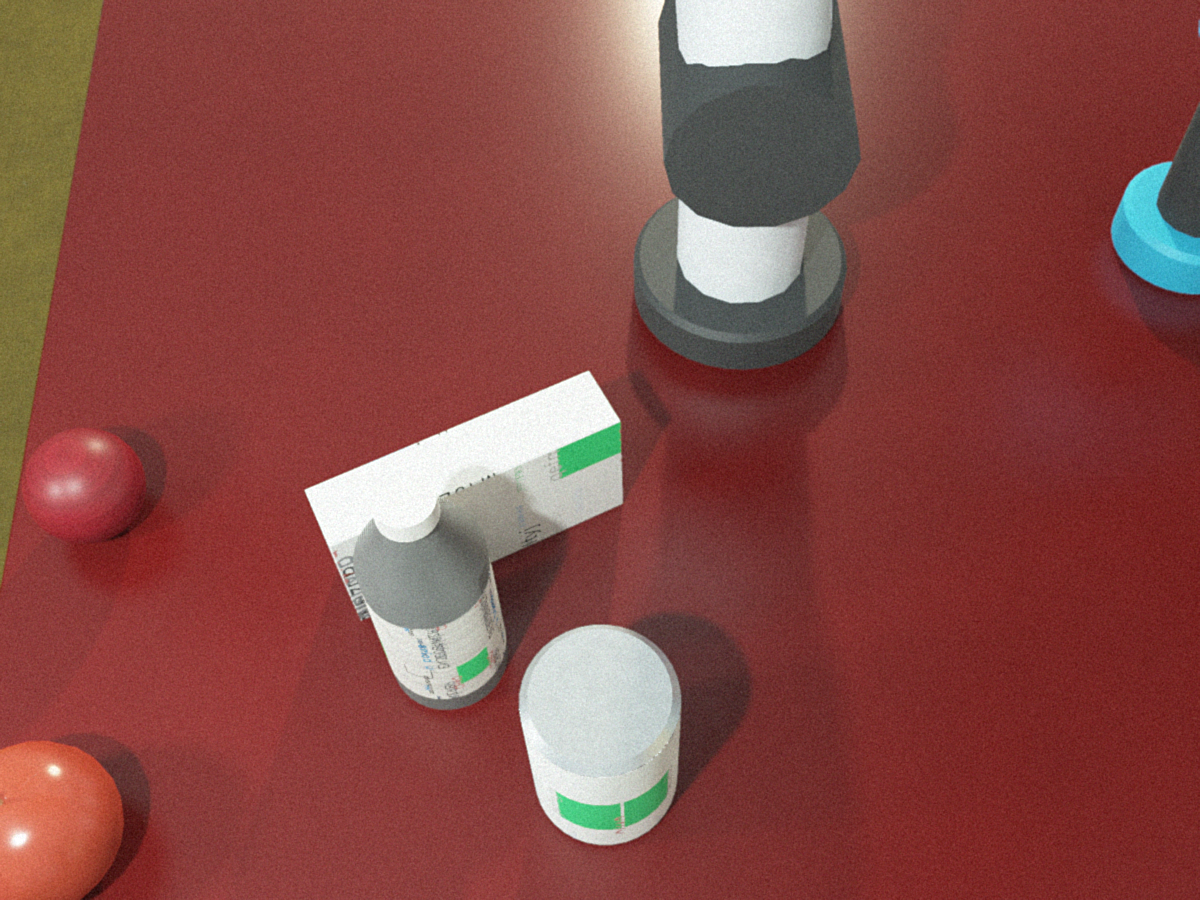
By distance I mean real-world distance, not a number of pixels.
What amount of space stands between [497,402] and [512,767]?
0.777 ft

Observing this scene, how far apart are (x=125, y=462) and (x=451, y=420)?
19.2cm

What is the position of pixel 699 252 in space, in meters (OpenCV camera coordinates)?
(0.060, -0.120, 0.795)

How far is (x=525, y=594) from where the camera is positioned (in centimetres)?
74.9

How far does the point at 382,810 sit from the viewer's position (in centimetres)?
68.3

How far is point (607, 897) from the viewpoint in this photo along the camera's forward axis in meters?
0.66

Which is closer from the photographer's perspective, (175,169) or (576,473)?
(576,473)

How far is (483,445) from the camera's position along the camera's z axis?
0.70 meters

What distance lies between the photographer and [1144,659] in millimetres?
716

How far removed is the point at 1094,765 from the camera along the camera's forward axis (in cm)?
68.4

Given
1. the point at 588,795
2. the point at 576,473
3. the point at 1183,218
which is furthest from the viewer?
the point at 1183,218

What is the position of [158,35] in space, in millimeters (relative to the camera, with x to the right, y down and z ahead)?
(-344, -323, 1024)

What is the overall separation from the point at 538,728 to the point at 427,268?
0.40 meters

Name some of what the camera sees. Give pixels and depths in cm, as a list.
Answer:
- box (496, 473): 69.0 cm
- bottle (431, 593): 61.0 cm

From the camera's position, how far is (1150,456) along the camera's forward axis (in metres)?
0.79

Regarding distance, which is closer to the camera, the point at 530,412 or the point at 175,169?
the point at 530,412

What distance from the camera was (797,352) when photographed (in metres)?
0.83

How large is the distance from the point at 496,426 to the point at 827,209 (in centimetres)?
32.7
